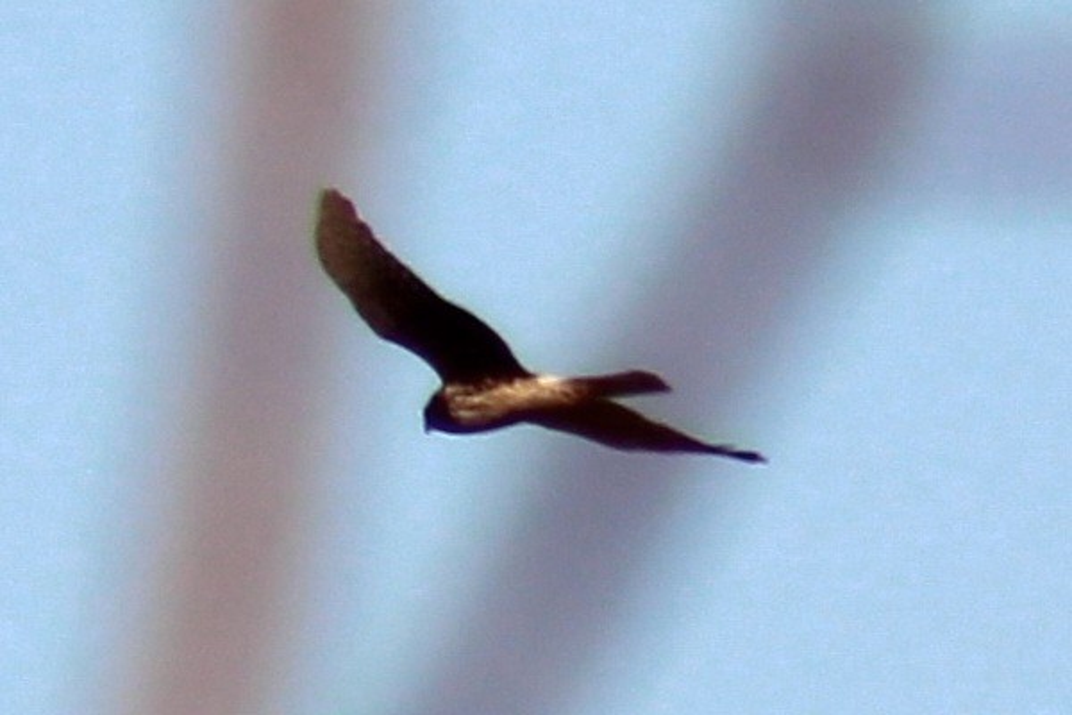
<question>What distance is the flying bird at (485, 354) from the camera at in feet?</question>
<answer>The camera is 14.7 ft from the flying bird at (485, 354).</answer>
<question>Tell me how far it is between the flying bird at (485, 354) and the point at (226, 333). I need it in feet.</question>
<answer>Best guess: 4.8 ft.</answer>
<question>Work out how far the point at (502, 376) is from the camera's viewpoint. I need it in feet.</question>
<answer>The camera is 14.6 ft from the point at (502, 376).</answer>
<question>How far off is the point at (226, 333) from whoever took this picture in feet?</question>
<answer>Its depth is about 19.1 ft.</answer>
<question>How far into the scene is the point at (265, 217), counting from the camera in feet?</question>
<answer>It's about 19.2 ft away.</answer>
<question>Depth reading at the point at (245, 310) in feet?</question>
<answer>It's roughly 19.2 ft from the lens.</answer>
